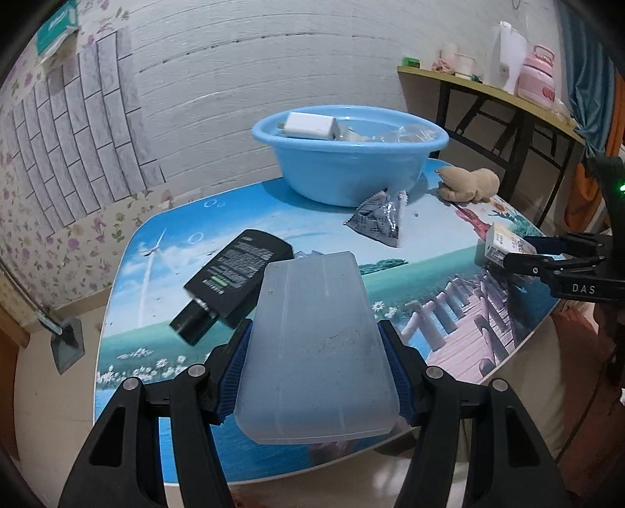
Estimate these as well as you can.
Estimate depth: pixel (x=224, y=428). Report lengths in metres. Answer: Estimated at 0.120 m.
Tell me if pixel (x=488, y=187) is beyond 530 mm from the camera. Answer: no
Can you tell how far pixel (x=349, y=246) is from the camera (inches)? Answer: Roughly 9.3 in.
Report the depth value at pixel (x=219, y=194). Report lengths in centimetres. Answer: Its depth is about 33.9 cm.
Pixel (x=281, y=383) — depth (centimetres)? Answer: Somewhere near 8.3 cm.
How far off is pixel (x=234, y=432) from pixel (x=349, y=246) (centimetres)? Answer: roughly 19.1 cm
